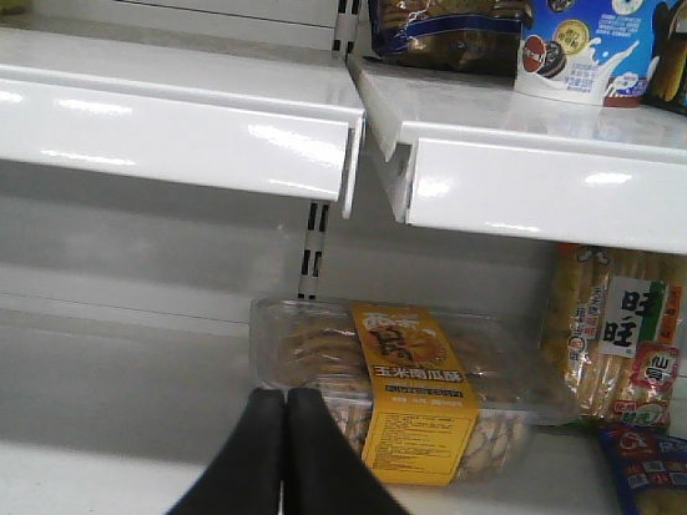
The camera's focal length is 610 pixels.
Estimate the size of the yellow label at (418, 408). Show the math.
Real size ≈ 15.4 cm
Opposite edges: (411, 306), (424, 483)
Size in the image = sqrt((424 - 411)^2 + (483 - 306)^2) = 177 px
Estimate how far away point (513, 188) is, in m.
0.201
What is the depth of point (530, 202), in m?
0.201
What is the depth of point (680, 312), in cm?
53.8
